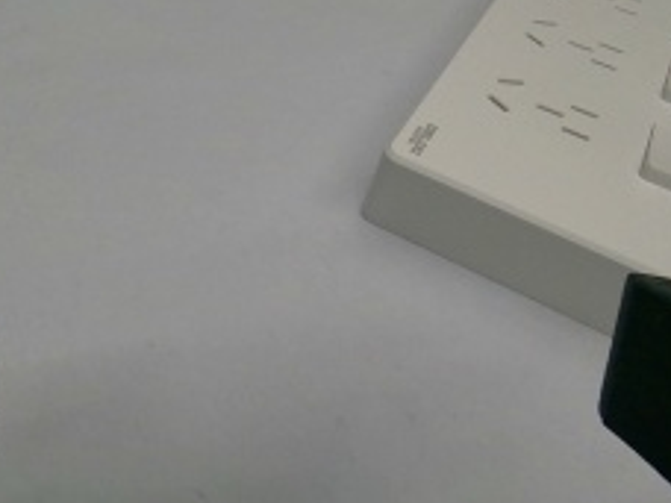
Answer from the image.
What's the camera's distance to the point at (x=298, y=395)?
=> 15.1 centimeters
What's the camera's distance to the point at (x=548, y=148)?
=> 19.1 centimeters
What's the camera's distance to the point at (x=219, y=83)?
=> 22.5 centimeters
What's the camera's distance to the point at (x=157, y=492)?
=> 13.0 centimeters
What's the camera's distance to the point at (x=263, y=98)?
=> 22.4 centimeters
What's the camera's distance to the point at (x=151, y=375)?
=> 14.7 centimeters
